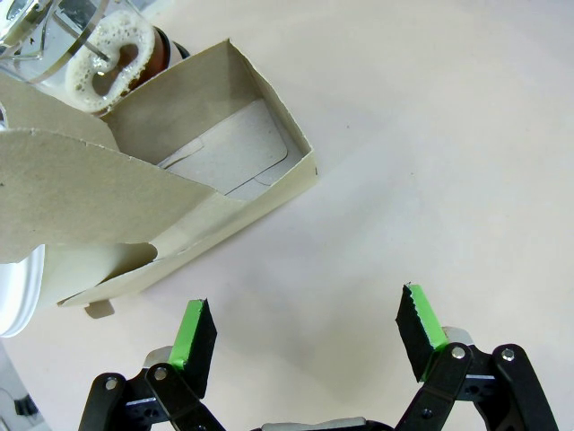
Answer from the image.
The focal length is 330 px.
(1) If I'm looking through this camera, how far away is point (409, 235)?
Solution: Maybe 22.6 centimetres.
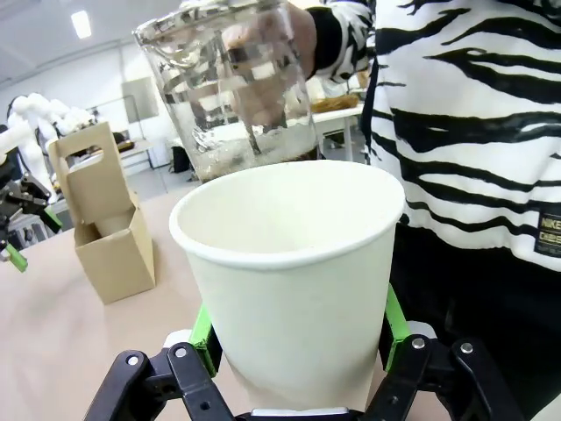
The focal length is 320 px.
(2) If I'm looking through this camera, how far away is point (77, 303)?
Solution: Maybe 38.3 centimetres.
